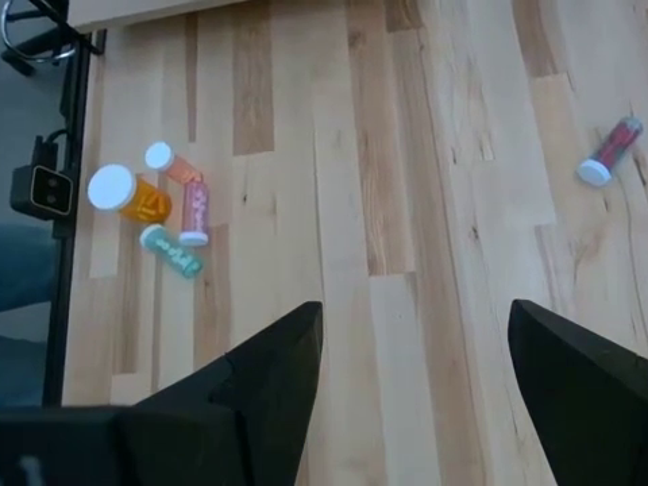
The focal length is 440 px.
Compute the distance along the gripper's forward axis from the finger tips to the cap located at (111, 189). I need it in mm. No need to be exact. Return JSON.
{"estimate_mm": 292}
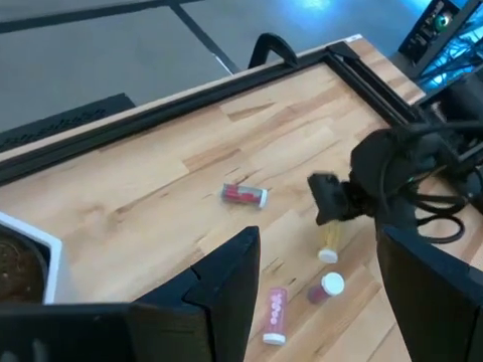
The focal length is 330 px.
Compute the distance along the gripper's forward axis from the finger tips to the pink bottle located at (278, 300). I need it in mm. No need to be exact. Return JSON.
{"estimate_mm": 243}
